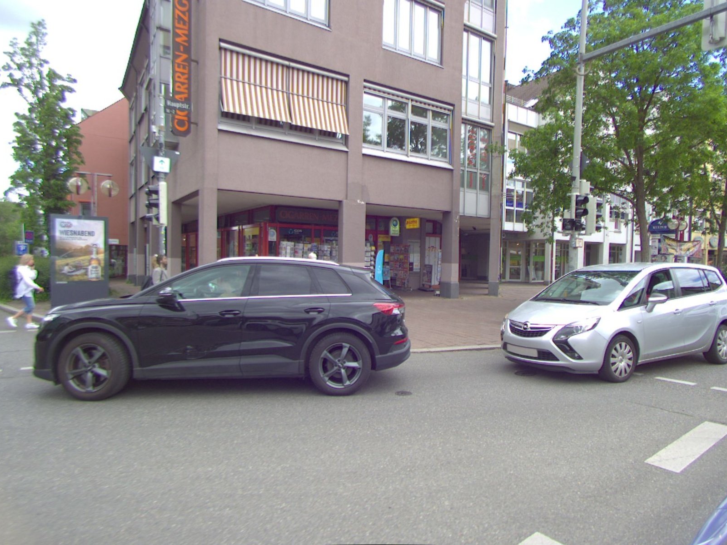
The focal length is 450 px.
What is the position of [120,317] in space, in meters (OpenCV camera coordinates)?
(-2.70, 0.48, 5.15)

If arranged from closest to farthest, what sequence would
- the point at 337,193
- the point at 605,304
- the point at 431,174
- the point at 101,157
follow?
the point at 605,304
the point at 337,193
the point at 431,174
the point at 101,157

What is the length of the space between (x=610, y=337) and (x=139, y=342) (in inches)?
230

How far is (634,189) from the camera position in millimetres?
16086

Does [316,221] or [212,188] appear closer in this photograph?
[212,188]

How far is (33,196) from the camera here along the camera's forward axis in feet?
73.1

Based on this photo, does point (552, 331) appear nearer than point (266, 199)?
Yes

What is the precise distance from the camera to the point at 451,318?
11.9 metres

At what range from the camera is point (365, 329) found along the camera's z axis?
17.8ft

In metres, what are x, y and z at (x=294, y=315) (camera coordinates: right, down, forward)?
(-0.81, 0.49, 5.34)

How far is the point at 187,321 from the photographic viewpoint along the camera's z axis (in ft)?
17.1

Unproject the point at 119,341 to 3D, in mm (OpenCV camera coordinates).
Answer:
(-2750, 744, 5221)

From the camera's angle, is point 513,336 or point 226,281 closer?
point 226,281

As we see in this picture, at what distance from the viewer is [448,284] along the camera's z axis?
1755cm

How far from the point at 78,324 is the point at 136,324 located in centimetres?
59

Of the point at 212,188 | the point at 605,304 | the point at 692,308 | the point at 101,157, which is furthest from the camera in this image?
the point at 101,157

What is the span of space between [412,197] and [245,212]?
7426mm

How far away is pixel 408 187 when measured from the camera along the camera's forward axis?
16134mm

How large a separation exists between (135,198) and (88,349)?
23243mm

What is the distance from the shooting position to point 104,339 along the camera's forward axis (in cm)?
513

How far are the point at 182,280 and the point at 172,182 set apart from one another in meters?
12.4

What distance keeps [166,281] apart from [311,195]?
9119 millimetres

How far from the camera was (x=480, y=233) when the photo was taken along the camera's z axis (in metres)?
33.8
